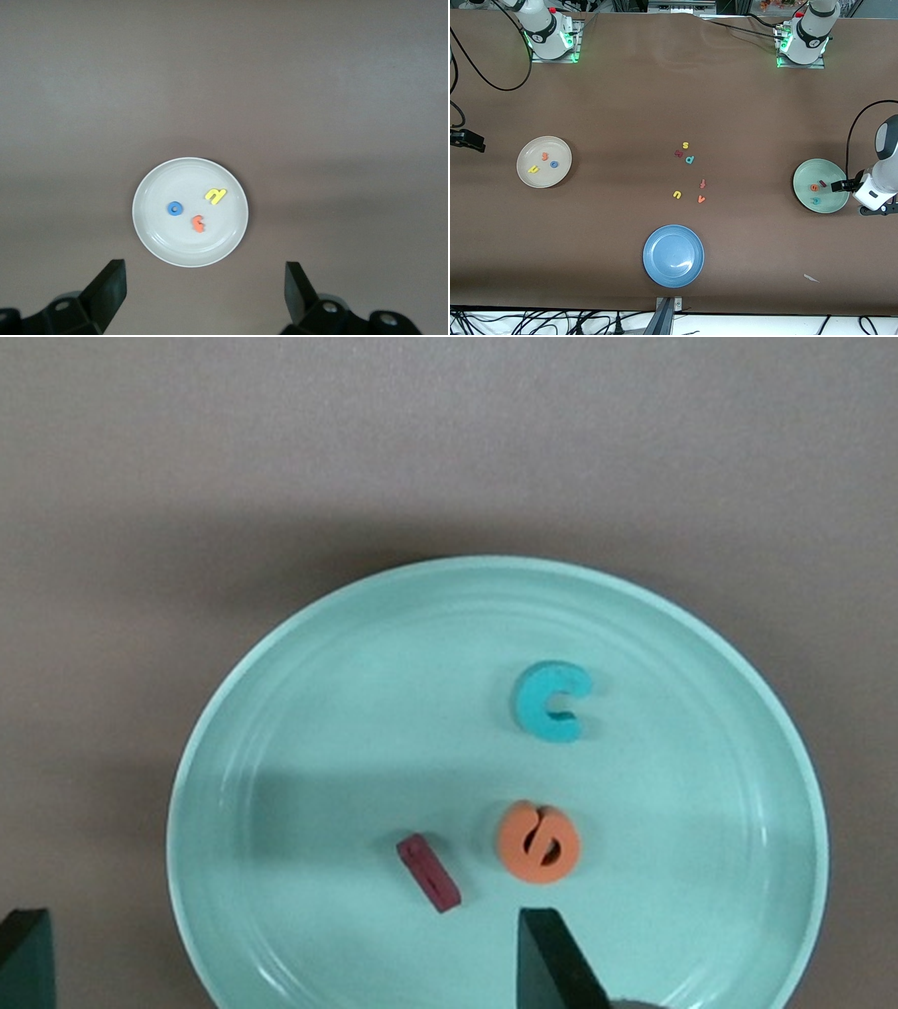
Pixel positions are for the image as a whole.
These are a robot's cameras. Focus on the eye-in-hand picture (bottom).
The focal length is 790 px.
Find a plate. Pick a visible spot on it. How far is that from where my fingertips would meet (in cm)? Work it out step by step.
Where the fingertips would meet: pixel (288, 926), depth ≈ 16.4 cm
Plate: pixel (291, 741), depth ≈ 25.3 cm
Ahead = object depth - fingertip depth = 25.3 - 16.4 = 8.9 cm
Right of the fingertips ≈ -0.4 cm
Down from the fingertips ≈ -2.6 cm
Distance = √(ahead² + right² + down²) = √(8.9² + (-0.4)² + (-2.6)²) = 9.3 cm
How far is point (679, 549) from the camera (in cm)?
23.6
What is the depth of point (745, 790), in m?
0.235
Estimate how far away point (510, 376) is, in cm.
23.1
